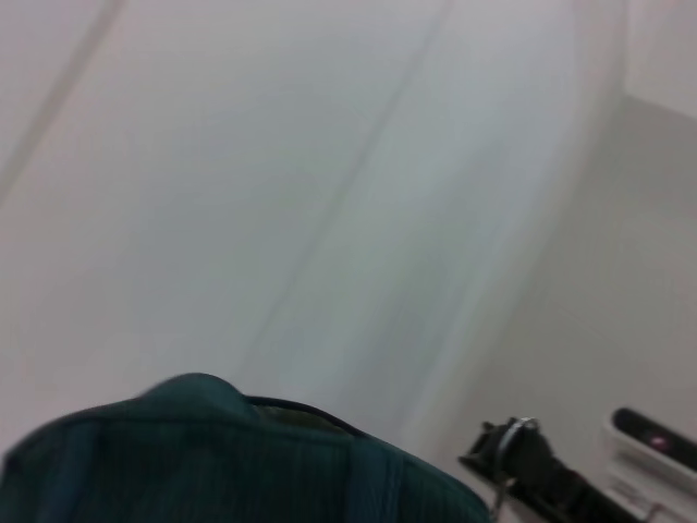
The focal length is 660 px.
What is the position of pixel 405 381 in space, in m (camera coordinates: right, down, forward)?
(0.118, 0.216, 1.223)

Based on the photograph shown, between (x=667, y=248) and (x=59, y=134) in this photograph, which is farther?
(x=667, y=248)

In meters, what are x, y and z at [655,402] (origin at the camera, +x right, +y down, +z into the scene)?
(0.710, 0.313, 1.519)

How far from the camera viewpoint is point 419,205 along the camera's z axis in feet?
3.111

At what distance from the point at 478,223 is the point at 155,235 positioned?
76.3 cm

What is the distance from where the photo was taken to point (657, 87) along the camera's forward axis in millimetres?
1595

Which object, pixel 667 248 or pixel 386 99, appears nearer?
pixel 386 99

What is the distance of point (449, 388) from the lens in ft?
4.819

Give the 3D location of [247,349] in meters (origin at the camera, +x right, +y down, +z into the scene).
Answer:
(-0.103, 0.093, 0.731)

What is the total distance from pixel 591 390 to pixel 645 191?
0.495 metres

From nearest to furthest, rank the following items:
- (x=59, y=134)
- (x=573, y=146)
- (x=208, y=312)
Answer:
(x=59, y=134) → (x=208, y=312) → (x=573, y=146)

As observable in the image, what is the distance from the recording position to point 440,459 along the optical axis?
1551 millimetres

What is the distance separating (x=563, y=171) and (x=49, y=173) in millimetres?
1291

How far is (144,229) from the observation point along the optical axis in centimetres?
52.8

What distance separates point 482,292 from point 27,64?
112.0 cm

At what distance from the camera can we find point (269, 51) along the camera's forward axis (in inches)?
22.01

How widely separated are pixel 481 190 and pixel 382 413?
42.9cm

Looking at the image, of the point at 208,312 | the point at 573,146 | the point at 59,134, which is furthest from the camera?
the point at 573,146

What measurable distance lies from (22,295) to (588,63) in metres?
1.189

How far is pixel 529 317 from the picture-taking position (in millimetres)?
1591

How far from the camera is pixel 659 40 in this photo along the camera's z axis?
1524 mm

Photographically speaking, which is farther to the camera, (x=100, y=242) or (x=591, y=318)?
(x=591, y=318)

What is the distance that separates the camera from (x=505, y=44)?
36.95 inches
